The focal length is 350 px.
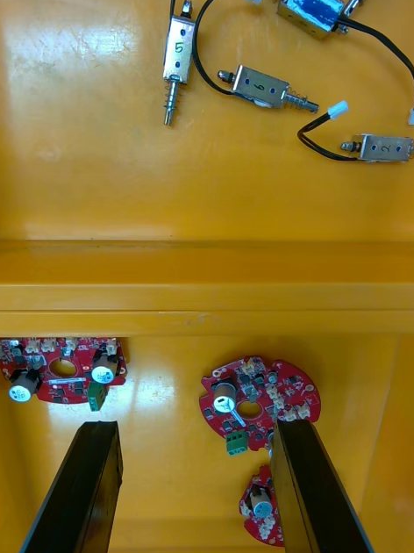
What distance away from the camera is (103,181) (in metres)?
0.214

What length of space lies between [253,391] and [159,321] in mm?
118

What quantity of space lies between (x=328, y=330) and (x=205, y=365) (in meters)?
0.109

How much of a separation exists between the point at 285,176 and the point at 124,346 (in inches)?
6.44

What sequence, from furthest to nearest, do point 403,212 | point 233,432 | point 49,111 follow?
1. point 233,432
2. point 403,212
3. point 49,111

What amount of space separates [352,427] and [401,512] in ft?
0.218

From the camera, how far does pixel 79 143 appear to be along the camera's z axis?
205mm

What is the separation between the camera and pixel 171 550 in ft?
1.086

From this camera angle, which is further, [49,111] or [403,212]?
[403,212]

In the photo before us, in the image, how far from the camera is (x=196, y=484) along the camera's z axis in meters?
0.305

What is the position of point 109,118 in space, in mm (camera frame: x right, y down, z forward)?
(-58, -94, 201)

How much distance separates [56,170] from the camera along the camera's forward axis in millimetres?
210

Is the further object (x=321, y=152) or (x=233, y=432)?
(x=233, y=432)

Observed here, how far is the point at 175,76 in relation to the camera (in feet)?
0.598

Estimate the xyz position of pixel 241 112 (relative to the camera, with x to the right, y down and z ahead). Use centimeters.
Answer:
(2.1, -9.8, 20.3)

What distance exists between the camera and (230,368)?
256 millimetres

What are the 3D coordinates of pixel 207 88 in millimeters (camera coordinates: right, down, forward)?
(0, -110, 198)

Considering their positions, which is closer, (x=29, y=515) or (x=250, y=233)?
(x=250, y=233)

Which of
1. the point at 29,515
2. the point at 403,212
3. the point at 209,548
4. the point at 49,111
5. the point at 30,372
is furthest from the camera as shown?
the point at 209,548

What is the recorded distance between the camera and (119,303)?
0.568 ft

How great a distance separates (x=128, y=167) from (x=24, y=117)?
0.066m

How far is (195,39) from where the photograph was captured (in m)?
0.177

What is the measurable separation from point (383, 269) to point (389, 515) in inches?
8.93
